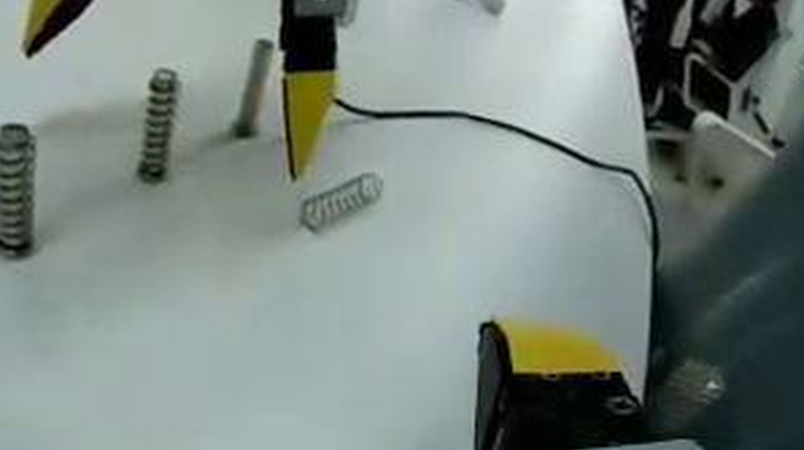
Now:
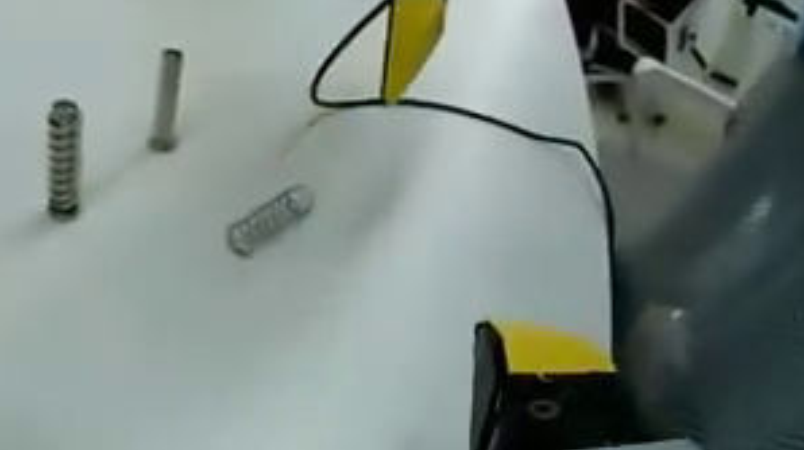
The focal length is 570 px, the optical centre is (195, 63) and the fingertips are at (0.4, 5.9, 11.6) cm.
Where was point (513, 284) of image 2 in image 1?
[563, 287]
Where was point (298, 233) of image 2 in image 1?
[366, 219]
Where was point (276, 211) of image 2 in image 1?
[348, 195]
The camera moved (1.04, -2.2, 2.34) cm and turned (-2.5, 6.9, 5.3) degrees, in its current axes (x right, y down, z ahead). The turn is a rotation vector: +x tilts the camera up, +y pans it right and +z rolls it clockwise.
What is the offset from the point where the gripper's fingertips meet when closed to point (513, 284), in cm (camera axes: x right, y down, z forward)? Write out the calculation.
Same point in image 1: (563, 287)
Lens distortion: large, but it mostly cancels out here
Without the rotation = (563, 287) rotated by (2.5, -6.9, -5.3) degrees = (484, 216)
Parallax in y = 216 - 284 = -68 px
Pixels from centre = 216 - 63 = 153 px
Depth = (focal length * move down - pixels from centre * move ahead) / parallax = (570 * (-2.2) - 153 * 2.34) / (-68) = (-1254 - 358.02) / (-68) = -1612.02 / (-68) = 23.7 cm
Right of the camera: about 15.9 cm
Down from the camera: about 11.1 cm
Offset = (right, down, depth) - fingertips = (15.9, 11.1, 23.7) - (0.4, 5.9, 11.6) = (15.5, 5.2, 12.1) cm
Between the fingers? no
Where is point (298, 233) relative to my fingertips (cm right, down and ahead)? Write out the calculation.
Same point in image 1: (366, 219)
Lens distortion: small
Without the rotation = (366, 219) rotated by (2.5, -6.9, -5.3) degrees = (304, 176)
Parallax in y = 176 - 233 = -57 px
Pixels from centre = 176 - 63 = 113 px
Depth = (focal length * move down - pixels from centre * move ahead) / parallax = (570 * (-2.2) - 113 * 2.34) / (-57) = (-1254 - 264.42) / (-57) = -1518.42 / (-57) = 26.6 cm
Right of the camera: about 5.0 cm
Down from the camera: about 8.3 cm
Offset = (right, down, depth) - fingertips = (5.0, 8.3, 26.6) - (0.4, 5.9, 11.6) = (4.6, 2.4, 15.0) cm
Between the fingers? no
